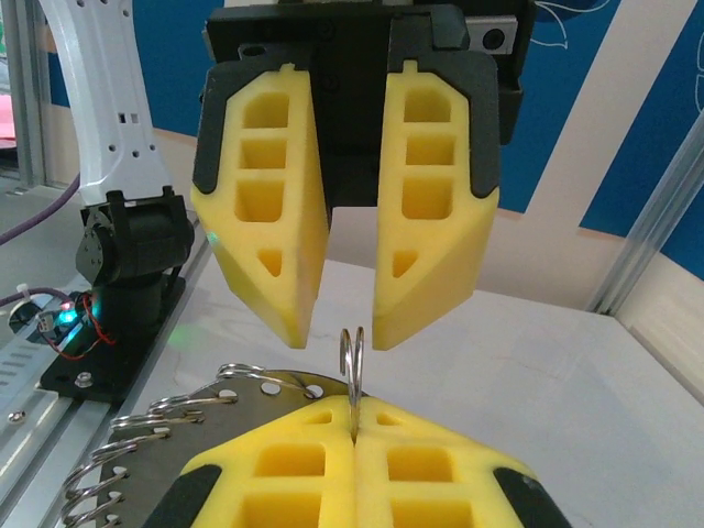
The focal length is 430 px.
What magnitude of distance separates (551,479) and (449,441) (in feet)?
1.381

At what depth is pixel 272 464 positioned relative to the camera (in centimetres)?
7.1

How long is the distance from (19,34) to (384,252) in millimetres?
727

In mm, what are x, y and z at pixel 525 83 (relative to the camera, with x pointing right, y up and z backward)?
(263, 271, -642)

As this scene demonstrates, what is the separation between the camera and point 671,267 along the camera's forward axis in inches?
28.50

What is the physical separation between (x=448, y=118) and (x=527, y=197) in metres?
0.693

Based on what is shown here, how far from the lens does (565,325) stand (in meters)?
0.700

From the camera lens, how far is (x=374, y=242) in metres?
0.750

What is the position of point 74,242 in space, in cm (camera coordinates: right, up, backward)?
(-36.0, 2.8, -56.0)

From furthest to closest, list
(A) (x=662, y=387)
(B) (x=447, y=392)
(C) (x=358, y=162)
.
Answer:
1. (A) (x=662, y=387)
2. (B) (x=447, y=392)
3. (C) (x=358, y=162)

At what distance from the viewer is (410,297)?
0.281 ft

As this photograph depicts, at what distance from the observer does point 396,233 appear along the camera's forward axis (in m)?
0.088

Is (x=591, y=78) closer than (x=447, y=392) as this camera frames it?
No

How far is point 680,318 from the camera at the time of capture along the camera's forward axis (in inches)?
27.08

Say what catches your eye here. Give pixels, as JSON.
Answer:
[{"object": "keyring", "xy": [352, 356]}]

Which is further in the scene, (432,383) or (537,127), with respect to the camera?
(537,127)

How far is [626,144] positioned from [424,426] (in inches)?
31.03

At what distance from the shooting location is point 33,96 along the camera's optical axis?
611 millimetres
